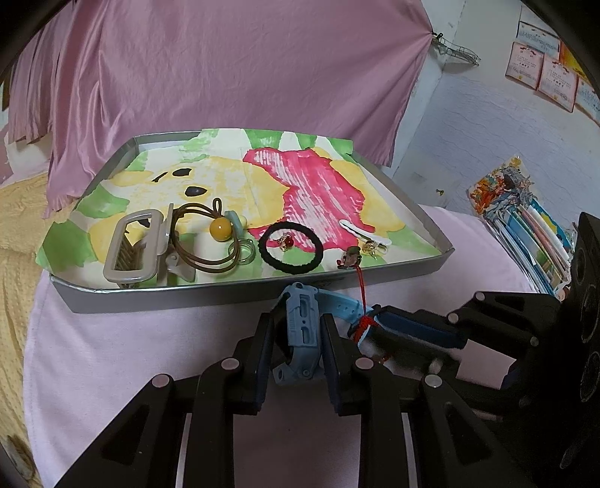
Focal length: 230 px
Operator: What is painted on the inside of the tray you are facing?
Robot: It has a yellow cartoon bear-like figure with a red patch, against green and white.
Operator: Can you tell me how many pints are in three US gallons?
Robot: There are 24 US pints in three US gallons.
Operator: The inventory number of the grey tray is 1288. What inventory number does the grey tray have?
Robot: The grey tray's inventory number is 1288.
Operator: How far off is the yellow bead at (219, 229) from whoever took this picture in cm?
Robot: 16.4 cm, roughly.
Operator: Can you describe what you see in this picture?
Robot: Your black gripper is holding a light-blue watch in front of a grey-rimmed painted tray of hair ties and other small accessories, with a pink cloth hanging behind it.
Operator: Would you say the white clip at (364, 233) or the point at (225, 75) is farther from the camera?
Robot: The more distant is the point at (225, 75).
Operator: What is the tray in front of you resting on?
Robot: A surface covered with a pale pink cloth
